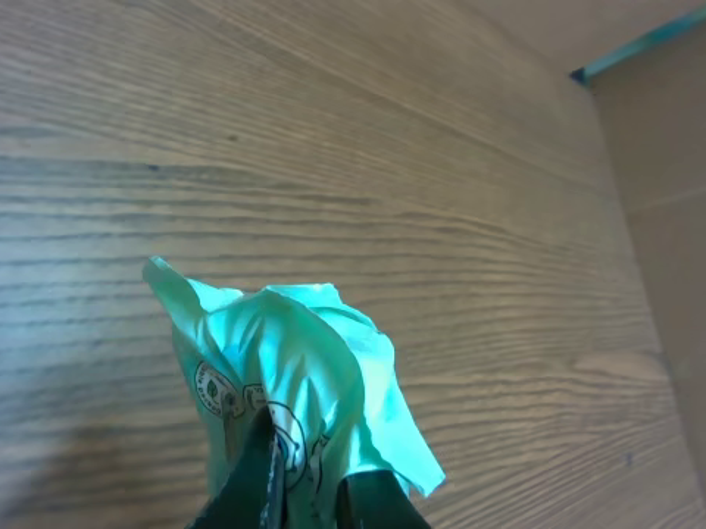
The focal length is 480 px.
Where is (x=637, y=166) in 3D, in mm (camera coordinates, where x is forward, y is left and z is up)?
(655, -370, 128)

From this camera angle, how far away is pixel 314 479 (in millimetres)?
78

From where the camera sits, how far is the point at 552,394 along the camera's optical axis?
417 mm

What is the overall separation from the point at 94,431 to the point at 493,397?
0.899ft

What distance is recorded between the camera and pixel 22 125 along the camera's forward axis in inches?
7.37

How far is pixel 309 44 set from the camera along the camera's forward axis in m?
0.33

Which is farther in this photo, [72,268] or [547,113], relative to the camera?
[547,113]

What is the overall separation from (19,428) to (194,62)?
199 mm

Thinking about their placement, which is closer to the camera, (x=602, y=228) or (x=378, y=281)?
(x=378, y=281)

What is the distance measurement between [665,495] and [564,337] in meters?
0.21

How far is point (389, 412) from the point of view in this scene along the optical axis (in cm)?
8.5

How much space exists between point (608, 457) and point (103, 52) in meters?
0.51

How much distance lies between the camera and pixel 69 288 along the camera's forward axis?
18.4cm

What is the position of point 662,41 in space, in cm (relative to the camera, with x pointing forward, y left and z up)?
(64.4, -39.5, 28.6)

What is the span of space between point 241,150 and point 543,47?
19.48 inches

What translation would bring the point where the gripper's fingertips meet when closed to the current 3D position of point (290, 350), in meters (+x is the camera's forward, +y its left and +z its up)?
(-0.006, 0.003, 0.018)

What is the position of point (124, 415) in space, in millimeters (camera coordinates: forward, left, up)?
(186, 93, -62)

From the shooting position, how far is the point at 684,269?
2.010ft

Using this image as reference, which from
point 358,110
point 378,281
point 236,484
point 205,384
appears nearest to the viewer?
point 236,484

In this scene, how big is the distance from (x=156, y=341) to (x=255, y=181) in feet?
0.35

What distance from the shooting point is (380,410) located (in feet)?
0.27

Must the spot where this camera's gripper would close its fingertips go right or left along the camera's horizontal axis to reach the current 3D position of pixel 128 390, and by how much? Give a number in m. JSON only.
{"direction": "left", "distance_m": 0.084}

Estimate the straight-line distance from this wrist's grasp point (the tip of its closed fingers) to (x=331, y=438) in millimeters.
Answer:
18

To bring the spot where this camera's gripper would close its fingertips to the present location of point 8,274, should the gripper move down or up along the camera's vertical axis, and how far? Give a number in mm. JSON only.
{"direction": "up", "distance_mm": 31}

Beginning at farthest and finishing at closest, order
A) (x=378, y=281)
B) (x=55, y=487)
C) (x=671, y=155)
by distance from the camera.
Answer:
(x=671, y=155) → (x=378, y=281) → (x=55, y=487)

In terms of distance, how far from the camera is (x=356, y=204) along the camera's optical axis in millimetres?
315
